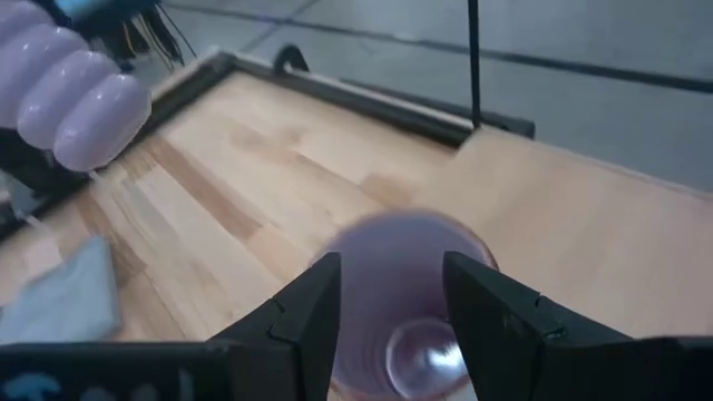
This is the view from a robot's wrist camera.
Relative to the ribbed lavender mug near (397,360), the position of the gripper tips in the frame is higher.
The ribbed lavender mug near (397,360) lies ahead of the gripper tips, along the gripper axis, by 0.077 metres.
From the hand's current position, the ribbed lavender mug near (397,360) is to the right.
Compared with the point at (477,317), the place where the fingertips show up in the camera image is higher.
